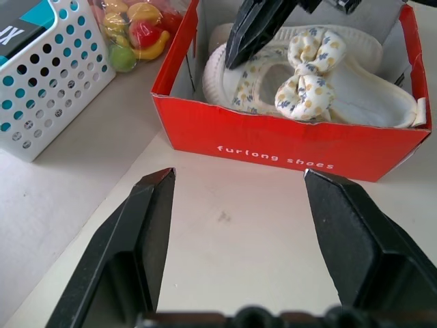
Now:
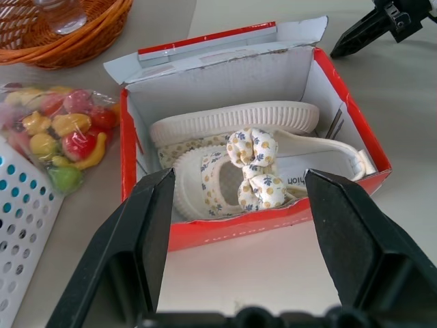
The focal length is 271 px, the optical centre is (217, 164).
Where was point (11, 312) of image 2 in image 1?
[41, 144]
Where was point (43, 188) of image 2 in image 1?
[100, 55]
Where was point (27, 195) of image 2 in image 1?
[86, 53]
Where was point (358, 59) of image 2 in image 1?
out of view
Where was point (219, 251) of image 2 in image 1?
[227, 166]
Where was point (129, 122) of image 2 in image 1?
[193, 18]
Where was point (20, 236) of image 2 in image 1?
[69, 86]
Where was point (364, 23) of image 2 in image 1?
out of view
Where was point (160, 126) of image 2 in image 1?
[220, 36]
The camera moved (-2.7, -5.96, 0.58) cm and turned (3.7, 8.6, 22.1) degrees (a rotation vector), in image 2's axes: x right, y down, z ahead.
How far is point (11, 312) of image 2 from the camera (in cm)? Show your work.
Same point in image 1: (41, 144)
Lens distortion: small
Without the rotation = (41, 144) rotated by (-3.7, -8.6, -22.1) degrees = (-14, 244)
Disparity in y = 244 - 312 = -68 px
Pixels from centre = 244 - 164 = 80 px
Depth = (focal length * move down - pixels from centre * move ahead) / disparity = (271 * (-5.96) - 80 * 0.58) / (-68) = (-1615.16 - 46.4) / (-68) = -1661.56 / (-68) = 24.4 cm
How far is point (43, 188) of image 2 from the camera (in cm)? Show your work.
Same point in image 1: (100, 55)
Lens distortion: small
Without the rotation = (100, 55) rotated by (-3.7, -8.6, -22.1) degrees = (19, 129)
Disparity in y = 129 - 188 = -59 px
Pixels from centre = 129 - 164 = -35 px
Depth = (focal length * move down - pixels from centre * move ahead) / disparity = (271 * (-5.96) - (-35) * 0.58) / (-59) = (-1615.16 - (-20.3)) / (-59) = -1594.86 / (-59) = 27.0 cm
